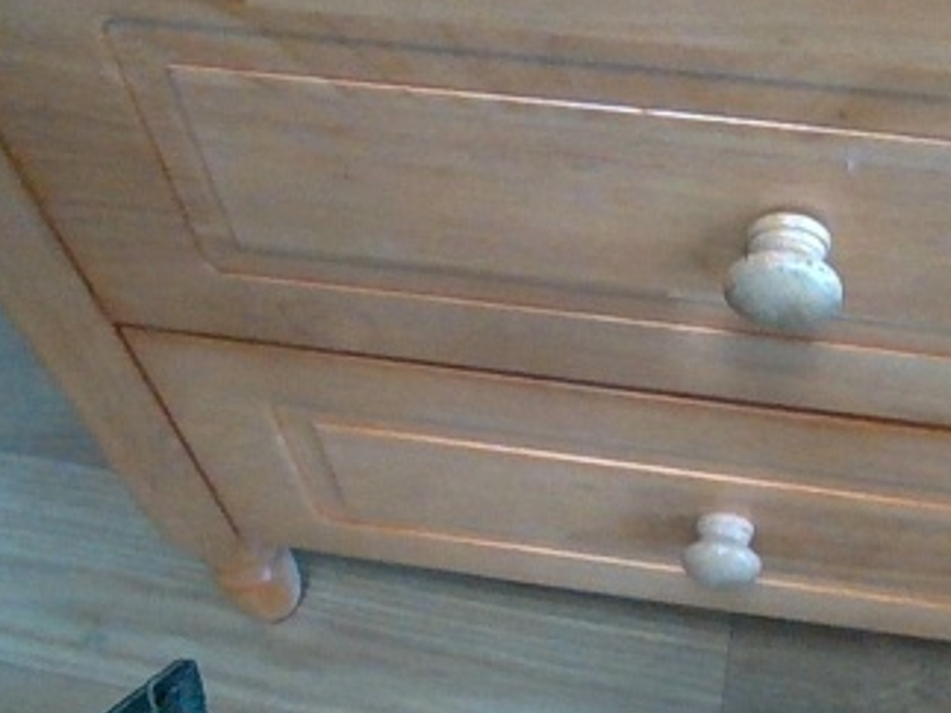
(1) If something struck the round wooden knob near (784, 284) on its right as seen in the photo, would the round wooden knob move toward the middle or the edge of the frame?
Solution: the middle
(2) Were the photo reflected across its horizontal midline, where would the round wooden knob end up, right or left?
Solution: right
